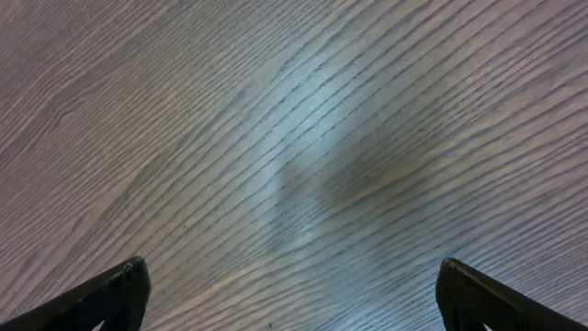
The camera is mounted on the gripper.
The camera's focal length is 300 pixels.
Question: Along the viewing direction, how far away is the point at column 133, row 239 (cm)? Number only.
Answer: 26.4

Question: From this vantage point, how far off is the point at column 108, row 50 (cm)? Number only.
Answer: 25.0

Question: Depth of the point at column 469, row 113 from the viewer (cm)? Number only.
Answer: 20.8

Question: Guess how far the point at column 118, row 152 is from the lens. In cm, please. Number only.
Answer: 25.8

